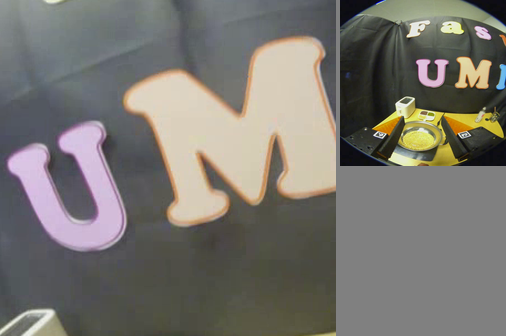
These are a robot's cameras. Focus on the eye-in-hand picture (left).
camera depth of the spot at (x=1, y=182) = 0.85 metres
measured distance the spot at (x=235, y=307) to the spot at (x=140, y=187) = 0.36 metres
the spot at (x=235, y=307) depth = 0.70 metres
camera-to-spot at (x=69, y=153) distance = 0.77 metres
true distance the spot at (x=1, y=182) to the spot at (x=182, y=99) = 0.52 metres
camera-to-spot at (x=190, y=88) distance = 0.68 metres
